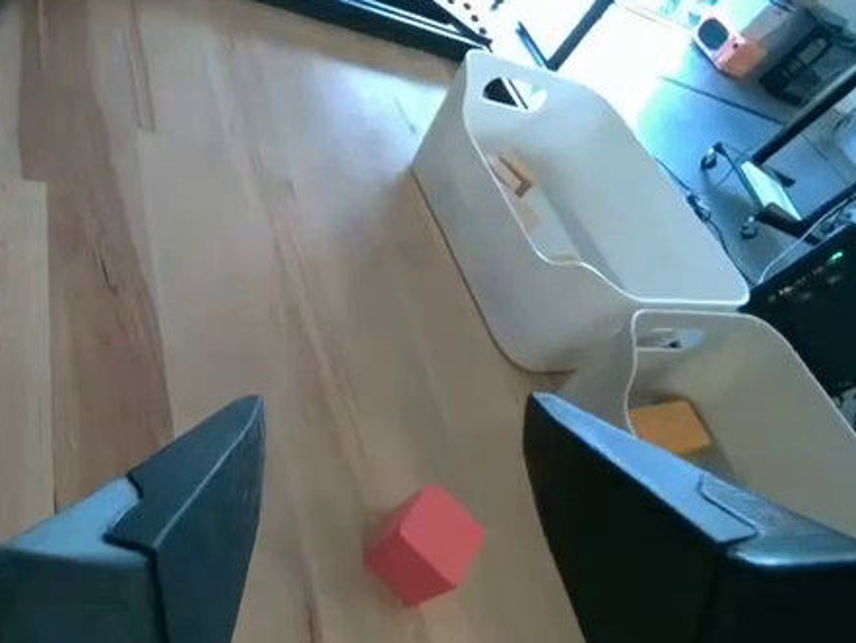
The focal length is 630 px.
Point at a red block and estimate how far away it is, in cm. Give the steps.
Pixel: (428, 544)
Edge pixels: (389, 584), (464, 509)
Apparent span = √((464 - 389)² + (584 - 509)²) = 106 px
Real span ≈ 4.1 cm
Distance from the camera = focal length × real span / apparent span = 630 × 4.1 / 106 = 24.4 cm
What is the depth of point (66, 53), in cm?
34.9
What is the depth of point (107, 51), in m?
0.366
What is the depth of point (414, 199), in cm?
41.6
